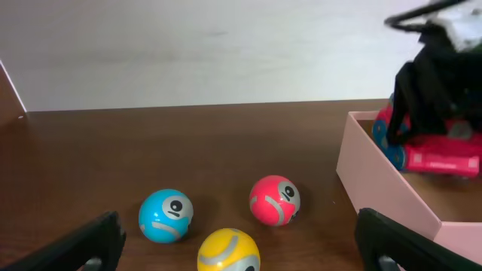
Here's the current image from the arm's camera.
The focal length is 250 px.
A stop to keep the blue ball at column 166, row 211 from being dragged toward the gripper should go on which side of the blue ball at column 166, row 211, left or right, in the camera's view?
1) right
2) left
1)
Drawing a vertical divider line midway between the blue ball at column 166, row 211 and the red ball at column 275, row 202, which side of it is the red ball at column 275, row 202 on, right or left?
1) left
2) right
2)
